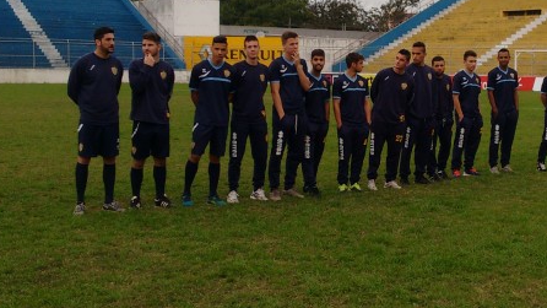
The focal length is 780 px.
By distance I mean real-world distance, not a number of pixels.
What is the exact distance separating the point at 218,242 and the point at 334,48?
49.8 m

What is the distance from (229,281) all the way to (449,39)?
45.2m

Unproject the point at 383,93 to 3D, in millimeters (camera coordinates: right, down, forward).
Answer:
(1511, -824, 10576)

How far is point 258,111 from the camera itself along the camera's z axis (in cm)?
950

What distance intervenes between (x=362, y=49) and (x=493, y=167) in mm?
40560

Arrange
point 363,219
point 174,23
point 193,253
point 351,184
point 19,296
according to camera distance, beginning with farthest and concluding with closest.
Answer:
point 174,23
point 351,184
point 363,219
point 193,253
point 19,296

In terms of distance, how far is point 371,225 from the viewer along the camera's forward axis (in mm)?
8353

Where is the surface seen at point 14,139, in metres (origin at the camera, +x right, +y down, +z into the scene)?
(-5.07, -0.32, 16.26)

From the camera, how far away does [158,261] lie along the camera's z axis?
7.11m

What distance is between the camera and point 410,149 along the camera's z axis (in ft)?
36.5

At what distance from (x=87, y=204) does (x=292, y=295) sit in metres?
4.37

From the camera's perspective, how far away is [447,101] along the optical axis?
448 inches

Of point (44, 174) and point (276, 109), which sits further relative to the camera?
point (44, 174)

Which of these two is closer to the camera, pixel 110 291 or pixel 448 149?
pixel 110 291

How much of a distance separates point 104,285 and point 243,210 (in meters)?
2.99

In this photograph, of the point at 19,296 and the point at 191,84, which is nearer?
the point at 19,296

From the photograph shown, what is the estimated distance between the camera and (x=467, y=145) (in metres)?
11.9

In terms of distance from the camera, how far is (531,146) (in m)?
15.0

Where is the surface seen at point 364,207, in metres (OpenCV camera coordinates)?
(1.10, 0.64, 9.30)

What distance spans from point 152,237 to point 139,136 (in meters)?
1.63

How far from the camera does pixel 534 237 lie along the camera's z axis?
7.59 m

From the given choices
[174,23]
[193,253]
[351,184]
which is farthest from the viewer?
[174,23]

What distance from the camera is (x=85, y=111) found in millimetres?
8934
